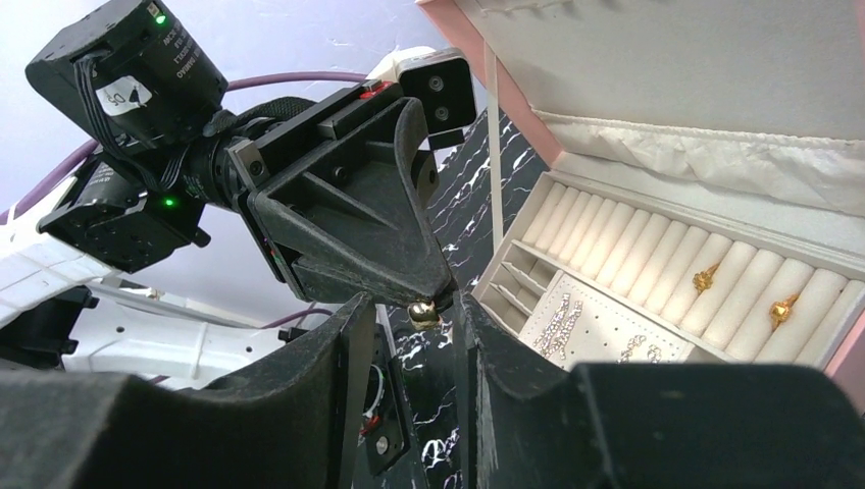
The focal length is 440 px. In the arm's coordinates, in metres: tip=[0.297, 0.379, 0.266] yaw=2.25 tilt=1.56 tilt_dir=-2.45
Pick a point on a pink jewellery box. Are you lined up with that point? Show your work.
Pink jewellery box: pixel (679, 257)
Where the gripper would land if lowered vertically: (409, 301)
Error right in the picture ≈ 0.040 m
Error up in the picture ≈ 0.083 m
Picture right, in the arm's axes = (cos(yaw), sin(yaw)) = (cos(2.25), sin(2.25)) = (-0.628, 0.778)
Picture up, in the arm's axes = (-sin(yaw), cos(yaw)) = (-0.778, -0.628)
Move = error right × picture right + error up × picture up = 0.040 × (-0.628, 0.778) + 0.083 × (-0.778, -0.628) = (-0.090, -0.021) m
New position = tip + move = (0.297, 0.379) + (-0.090, -0.021) = (0.207, 0.358) m
Distance to move = √((-0.090)² + (-0.021)²) = 0.092 m
Lined up (within 0.02 m)? 0.092 ≥ 0.02, so no
